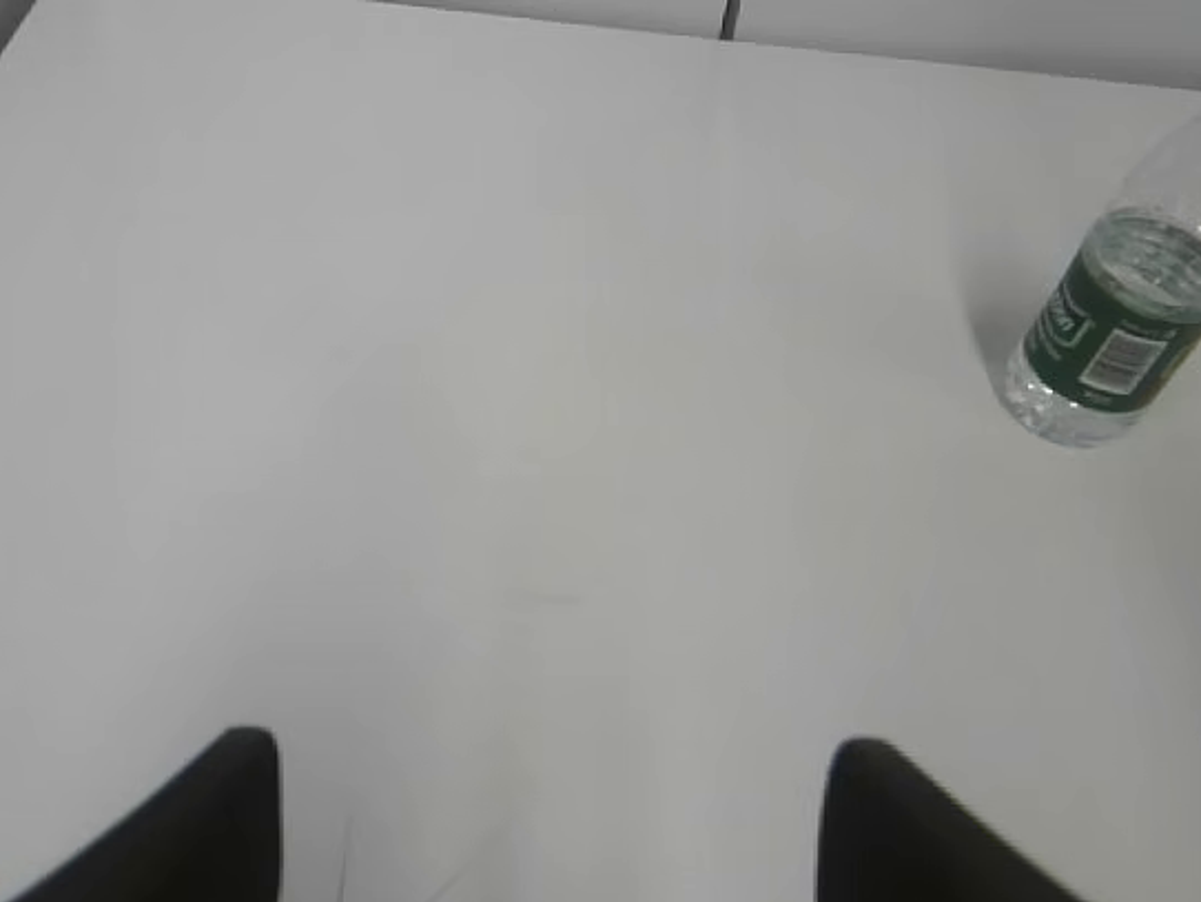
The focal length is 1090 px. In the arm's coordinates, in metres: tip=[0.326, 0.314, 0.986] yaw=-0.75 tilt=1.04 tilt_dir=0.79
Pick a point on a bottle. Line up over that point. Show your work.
Bottle: pixel (1133, 302)
Spot straight below the gripper: below the picture
Error right in the picture ≈ 0.227 m
Error up in the picture ≈ 0.269 m
Picture right, in the arm's axes = (cos(yaw), sin(yaw)) = (cos(-0.75), sin(-0.75)) = (0.732, -0.682)
Picture up, in the arm's axes = (-sin(yaw), cos(yaw)) = (0.682, 0.732)
Move = error right * picture right + error up * picture up = 0.227 * (0.732, -0.682) + 0.269 * (0.682, 0.732) = (0.350, 0.042) m
Target = tip + move = (0.326, 0.314) + (0.350, 0.042) = (0.676, 0.356) m
Length of the move = sqrt(0.350^2 + 0.042^2) = 0.353 m
Already lined up (within 0.02 m)? 0.353 >= 0.02, so no
